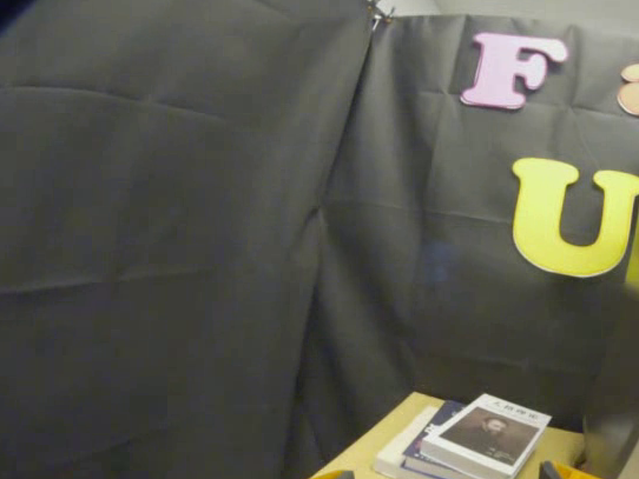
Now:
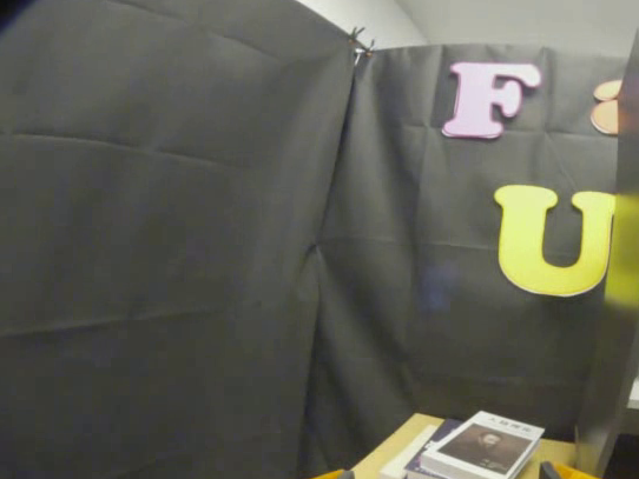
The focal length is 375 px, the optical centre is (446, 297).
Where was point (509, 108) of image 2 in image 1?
[533, 81]
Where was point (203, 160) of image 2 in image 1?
[206, 114]
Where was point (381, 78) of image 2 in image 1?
[399, 44]
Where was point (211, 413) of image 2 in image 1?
[197, 386]
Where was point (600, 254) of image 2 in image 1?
[621, 235]
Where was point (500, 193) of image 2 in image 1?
[519, 165]
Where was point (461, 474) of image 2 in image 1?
[464, 463]
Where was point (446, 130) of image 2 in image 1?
[465, 97]
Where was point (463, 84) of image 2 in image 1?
[486, 54]
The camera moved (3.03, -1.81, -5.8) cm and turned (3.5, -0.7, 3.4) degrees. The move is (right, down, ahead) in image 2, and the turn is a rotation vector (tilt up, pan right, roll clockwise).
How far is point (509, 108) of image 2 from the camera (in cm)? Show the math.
In image 1: (533, 81)
Lens distortion: too large to triangulate
Depth by eye ≈ 99.8 cm
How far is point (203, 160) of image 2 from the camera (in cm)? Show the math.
In image 1: (206, 114)
Lens distortion: too large to triangulate
Depth by eye ≈ 69.0 cm
